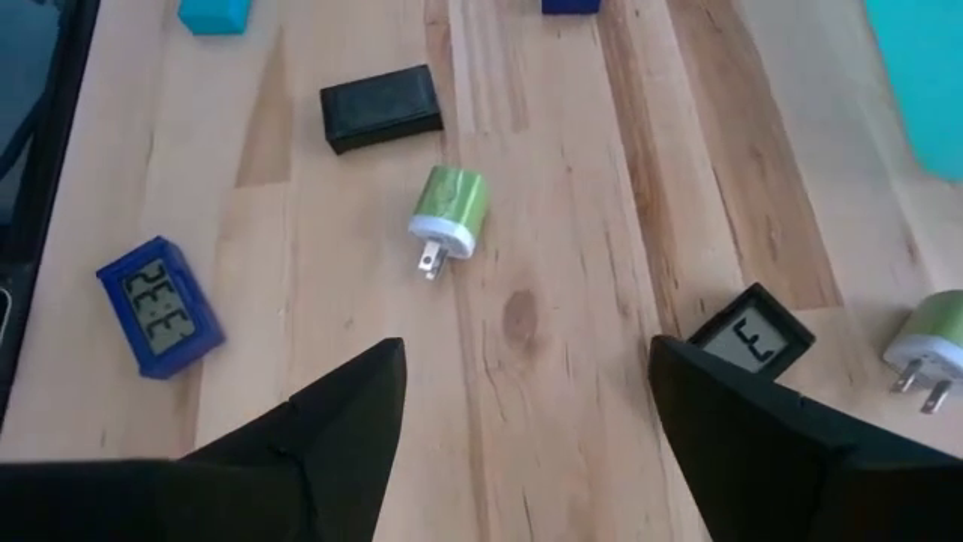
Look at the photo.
### A graduated filter darkens the photo progressively toward its top edge. Which of the black block at (x=379, y=110) or the blue clock gets darkened more?
the black block

### Shove the black block at (x=379, y=110) away from the blue clock: does it go right or left in this picture?
right

### Two claims: the black block at (x=379, y=110) is to the left of the blue clock, or the black block at (x=379, y=110) is to the right of the blue clock, from the camera's view. Which direction appears in the false claim: left or right?
left

